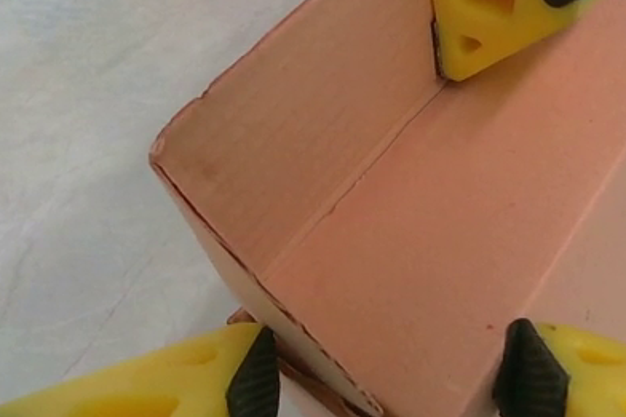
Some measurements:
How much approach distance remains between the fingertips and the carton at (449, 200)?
About 1.9 cm

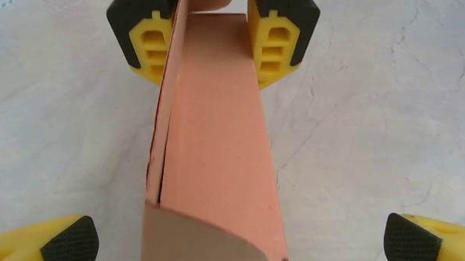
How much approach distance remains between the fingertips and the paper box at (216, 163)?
About 1.1 cm

